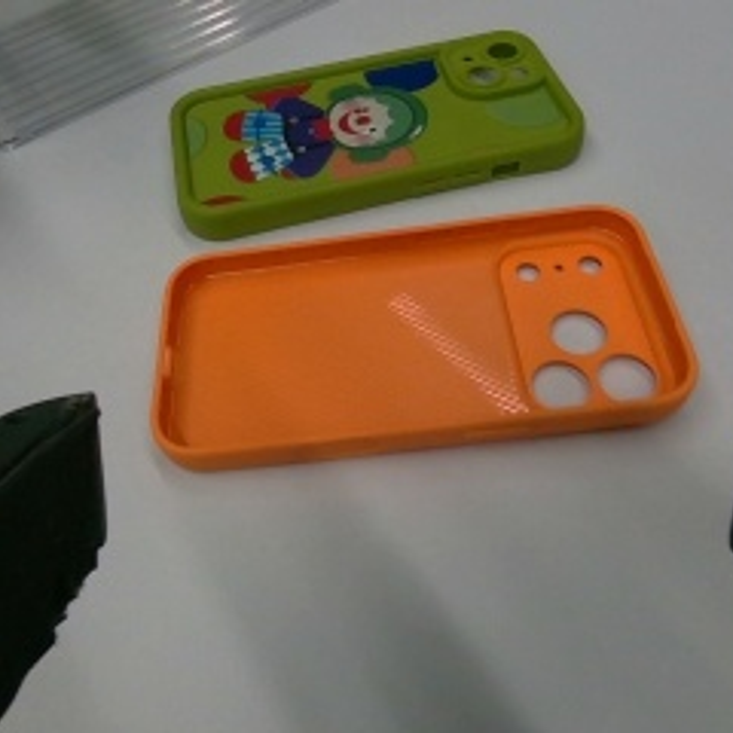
longest side of the orange case at 487,328 (mm)	157
range to the orange case at 487,328 (mm)	208
